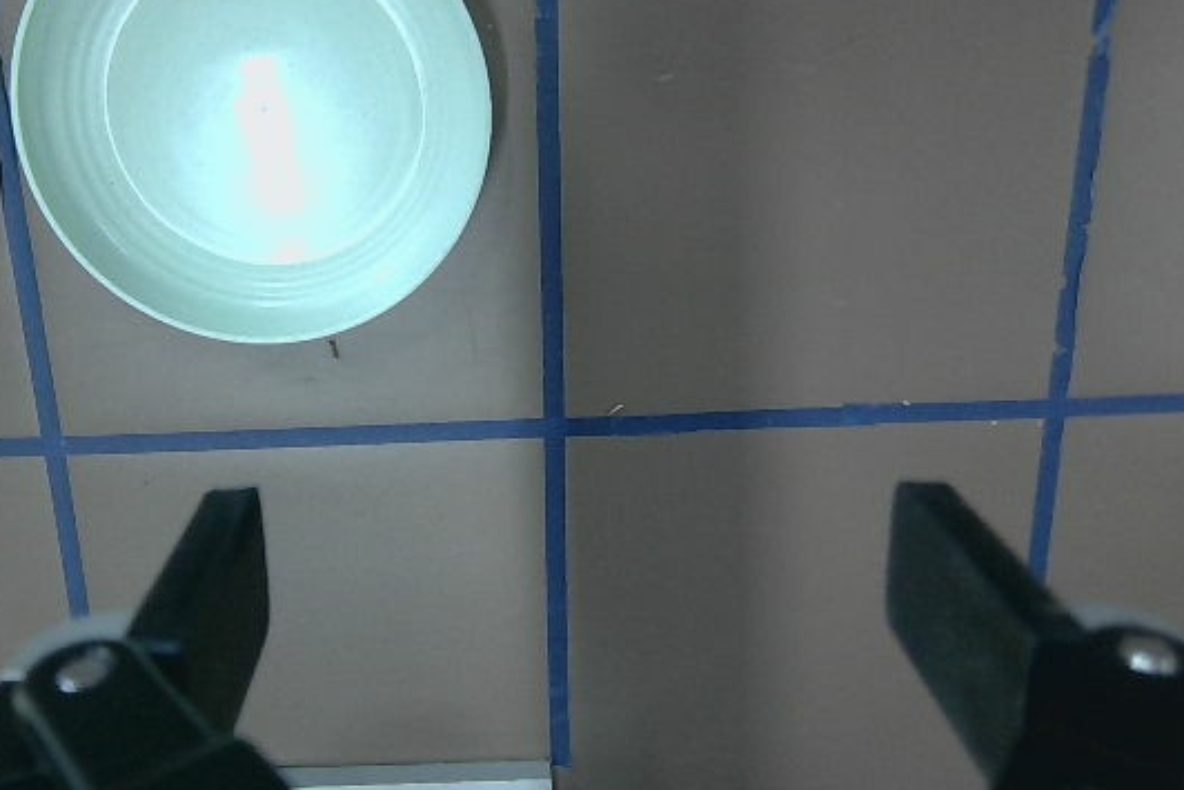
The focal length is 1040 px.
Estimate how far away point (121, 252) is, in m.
0.450
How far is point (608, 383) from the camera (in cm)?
48.8
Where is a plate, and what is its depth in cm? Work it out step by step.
Location: (252, 112)
Endpoints: (12, 103), (488, 103)
Size in pixels = 488 - 12 = 476 px
Real size ~ 19.5 cm
Distance from the camera = focal length * real size / size in pixels = 1040 * 19.5 / 476 = 42.6 cm
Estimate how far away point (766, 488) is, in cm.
50.3
